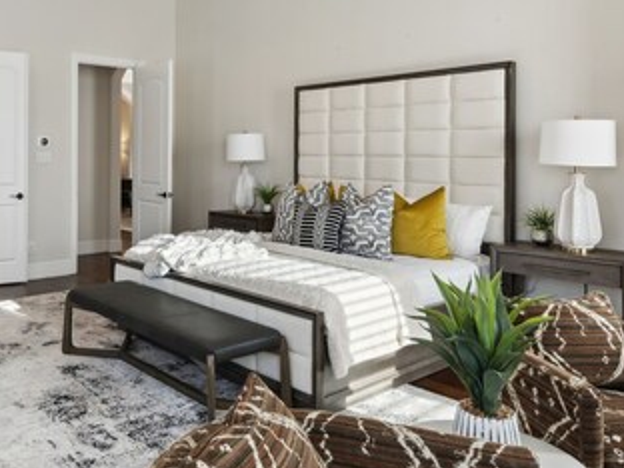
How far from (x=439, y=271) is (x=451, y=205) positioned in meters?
0.85

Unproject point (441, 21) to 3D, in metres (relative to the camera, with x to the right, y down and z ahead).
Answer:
(0.95, -1.62, 4.76)

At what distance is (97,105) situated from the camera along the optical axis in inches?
298

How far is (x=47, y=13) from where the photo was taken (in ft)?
18.9

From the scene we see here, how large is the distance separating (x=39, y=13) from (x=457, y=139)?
13.9 ft

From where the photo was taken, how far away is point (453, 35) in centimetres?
470

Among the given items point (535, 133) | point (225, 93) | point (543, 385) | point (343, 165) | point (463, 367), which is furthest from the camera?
point (225, 93)

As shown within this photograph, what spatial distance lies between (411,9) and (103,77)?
14.5 ft

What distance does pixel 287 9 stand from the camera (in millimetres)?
5756

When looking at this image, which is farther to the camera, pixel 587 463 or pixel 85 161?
pixel 85 161

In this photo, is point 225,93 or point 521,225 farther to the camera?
point 225,93

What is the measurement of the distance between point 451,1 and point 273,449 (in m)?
4.20

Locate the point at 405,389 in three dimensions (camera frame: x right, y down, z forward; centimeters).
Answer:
(48, 84, 367)

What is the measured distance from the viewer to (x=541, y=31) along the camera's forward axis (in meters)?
4.30

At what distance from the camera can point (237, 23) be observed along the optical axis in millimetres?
6251

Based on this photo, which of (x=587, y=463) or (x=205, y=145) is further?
(x=205, y=145)

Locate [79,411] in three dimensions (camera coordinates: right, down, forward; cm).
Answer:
(-116, 88, 299)

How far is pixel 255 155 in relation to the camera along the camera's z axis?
5860 millimetres

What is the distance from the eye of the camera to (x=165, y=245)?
13.6 ft

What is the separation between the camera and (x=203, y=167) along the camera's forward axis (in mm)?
6862

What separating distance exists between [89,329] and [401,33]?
3338 mm

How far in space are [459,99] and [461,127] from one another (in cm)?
20

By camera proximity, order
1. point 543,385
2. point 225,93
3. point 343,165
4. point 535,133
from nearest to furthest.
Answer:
point 543,385
point 535,133
point 343,165
point 225,93
